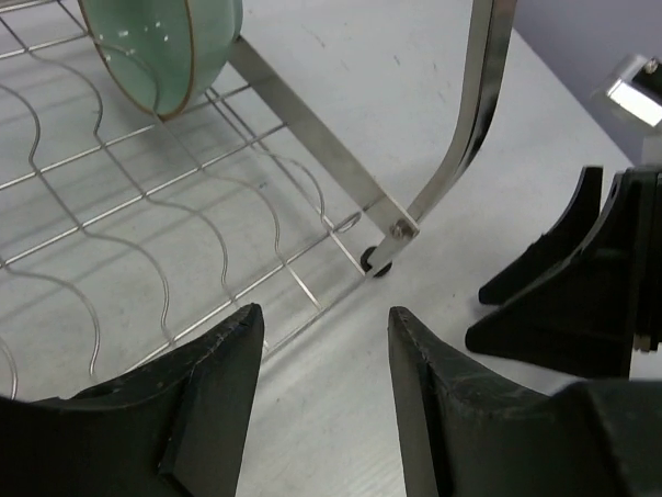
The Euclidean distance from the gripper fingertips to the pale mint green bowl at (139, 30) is 26 cm.
